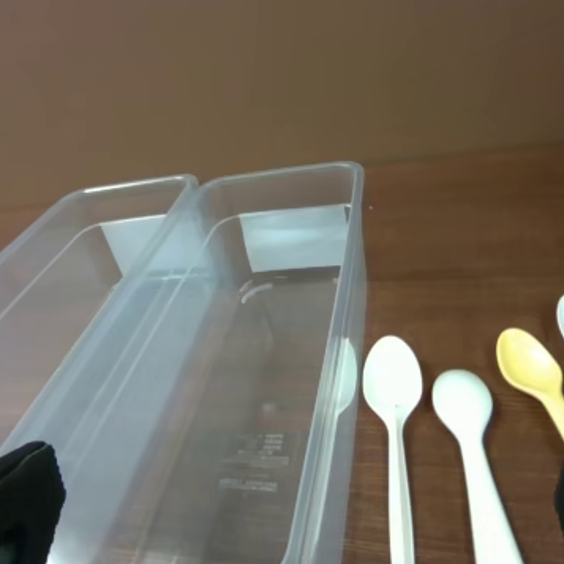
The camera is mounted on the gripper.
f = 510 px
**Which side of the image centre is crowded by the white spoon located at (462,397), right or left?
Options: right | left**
right

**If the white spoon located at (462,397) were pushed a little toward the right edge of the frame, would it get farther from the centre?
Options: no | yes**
yes

